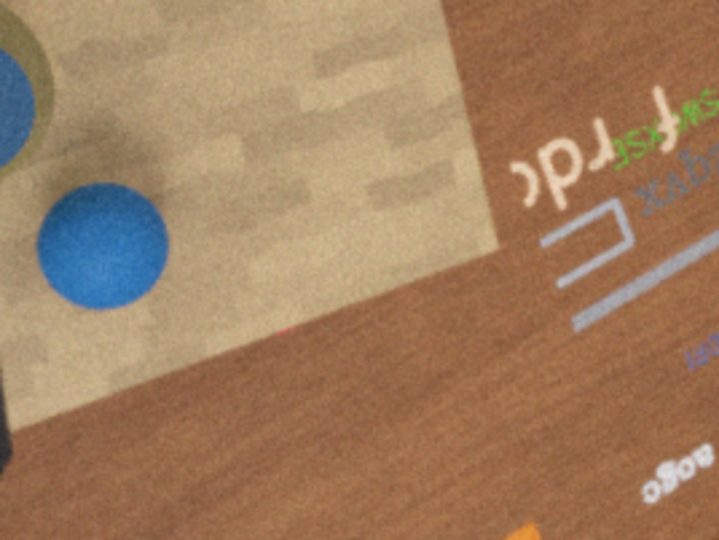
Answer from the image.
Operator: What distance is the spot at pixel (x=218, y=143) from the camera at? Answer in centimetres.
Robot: 44.5 centimetres.
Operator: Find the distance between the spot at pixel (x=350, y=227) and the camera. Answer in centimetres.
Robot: 46.8 centimetres.
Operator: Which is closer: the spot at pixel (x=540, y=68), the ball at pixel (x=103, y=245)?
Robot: The ball at pixel (x=103, y=245).
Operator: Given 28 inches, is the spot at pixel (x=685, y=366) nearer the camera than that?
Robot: Yes.
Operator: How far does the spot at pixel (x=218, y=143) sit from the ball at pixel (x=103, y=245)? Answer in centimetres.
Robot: 6.5 centimetres.
